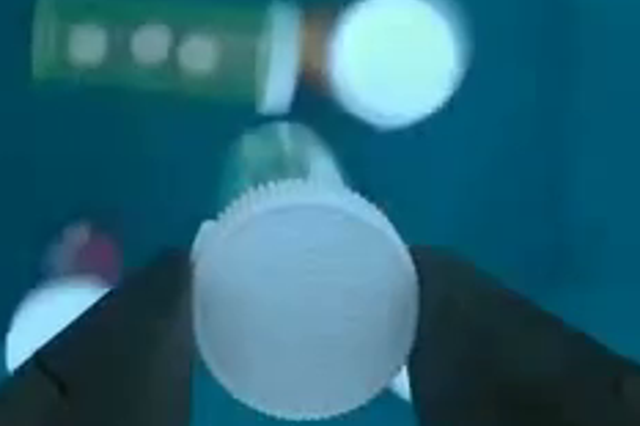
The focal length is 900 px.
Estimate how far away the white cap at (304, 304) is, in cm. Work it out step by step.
Actual size: about 2.7 cm
Endpoints: (304, 182), (304, 419)
Size in pixels = 419 - 182 = 237 px
Distance from the camera = focal length * actual size / size in pixels = 900 * 2.7 / 237 = 10.3 cm
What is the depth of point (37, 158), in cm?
23.4
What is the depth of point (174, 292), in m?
0.091
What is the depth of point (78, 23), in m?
0.217
